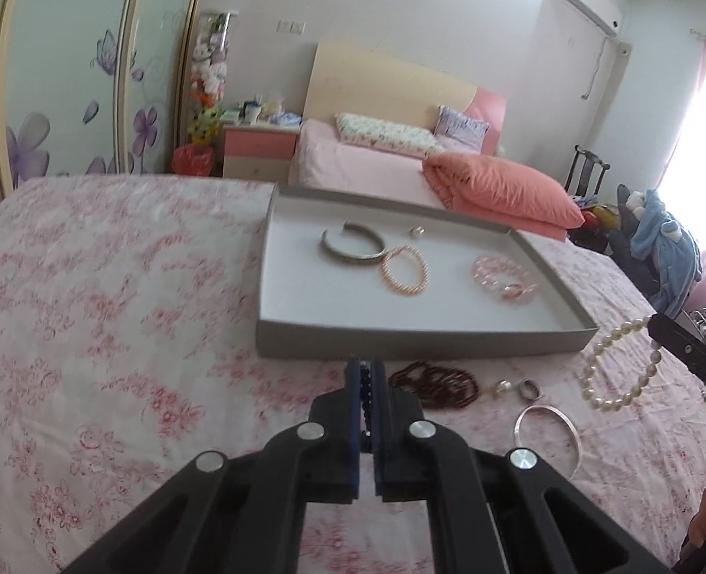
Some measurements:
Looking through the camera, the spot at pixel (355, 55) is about 1.7 m away.
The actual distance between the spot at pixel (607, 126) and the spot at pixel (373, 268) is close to 3.3 m.
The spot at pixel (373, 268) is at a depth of 0.3 m.
